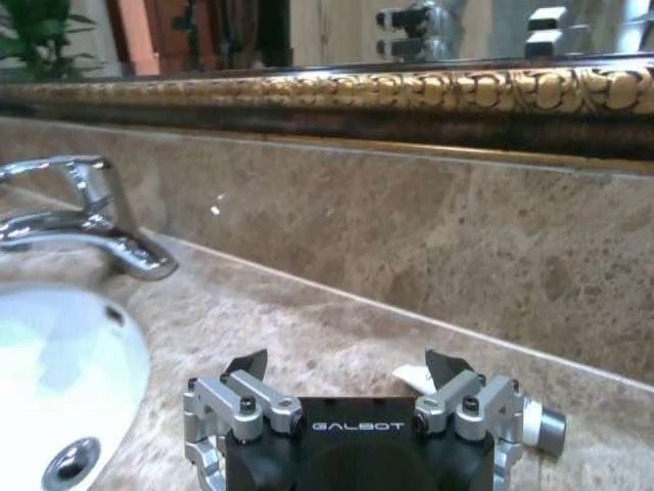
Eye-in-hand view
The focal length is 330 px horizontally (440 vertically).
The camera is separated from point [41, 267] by 19.3 inches.
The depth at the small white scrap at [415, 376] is 10.7 inches.
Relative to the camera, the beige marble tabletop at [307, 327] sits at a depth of 13.4 inches.
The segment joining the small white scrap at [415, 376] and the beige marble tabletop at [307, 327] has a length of 4.6 inches.
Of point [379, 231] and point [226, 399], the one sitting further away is point [379, 231].
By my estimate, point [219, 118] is 15.6 inches from the camera.
